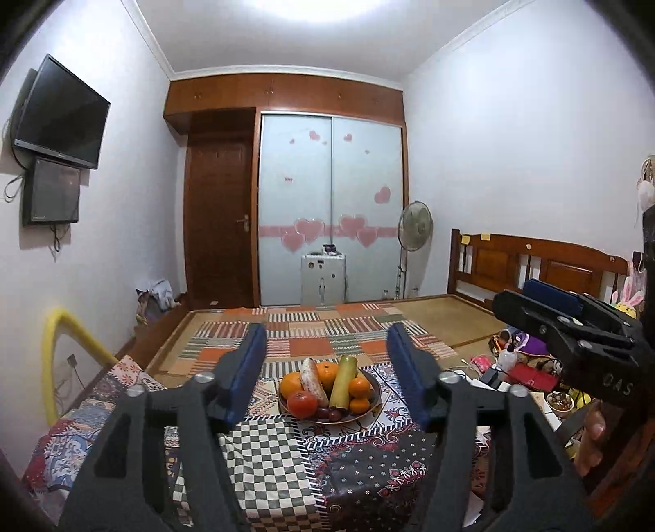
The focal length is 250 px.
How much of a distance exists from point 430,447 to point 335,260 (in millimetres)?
1763

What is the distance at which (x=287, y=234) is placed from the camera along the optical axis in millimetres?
2313

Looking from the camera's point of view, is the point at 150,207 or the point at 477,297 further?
the point at 150,207

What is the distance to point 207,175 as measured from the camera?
8.477 ft

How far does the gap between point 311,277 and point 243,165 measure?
163.2 centimetres

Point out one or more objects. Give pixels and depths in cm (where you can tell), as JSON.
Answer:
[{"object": "red tomato", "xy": [302, 404], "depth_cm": 34.4}, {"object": "peeled pale fruit", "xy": [313, 379], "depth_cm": 40.1}, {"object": "yellow tube", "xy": [48, 355]}, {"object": "green-yellow banana", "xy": [343, 383], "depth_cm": 40.1}, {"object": "patchwork cloth", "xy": [262, 463], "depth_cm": 26.8}, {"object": "patchwork mat", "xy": [311, 332], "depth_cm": 119.7}]

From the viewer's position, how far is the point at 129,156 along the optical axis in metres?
1.35

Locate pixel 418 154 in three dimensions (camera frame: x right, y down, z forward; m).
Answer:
(0.886, -1.069, 2.186)

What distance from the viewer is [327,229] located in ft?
7.79

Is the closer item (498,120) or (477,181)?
(498,120)

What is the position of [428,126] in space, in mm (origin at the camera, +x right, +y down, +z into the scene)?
(932, -1281, 1960)

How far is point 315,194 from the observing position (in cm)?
231.0

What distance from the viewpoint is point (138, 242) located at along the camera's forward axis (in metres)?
1.65

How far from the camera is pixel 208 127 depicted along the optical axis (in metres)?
2.33

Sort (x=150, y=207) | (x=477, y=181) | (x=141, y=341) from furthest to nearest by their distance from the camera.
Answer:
(x=150, y=207) → (x=477, y=181) → (x=141, y=341)

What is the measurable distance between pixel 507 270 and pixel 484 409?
159.3 centimetres

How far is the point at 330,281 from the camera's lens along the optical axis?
2.04 meters

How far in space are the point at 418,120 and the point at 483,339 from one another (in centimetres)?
210.8
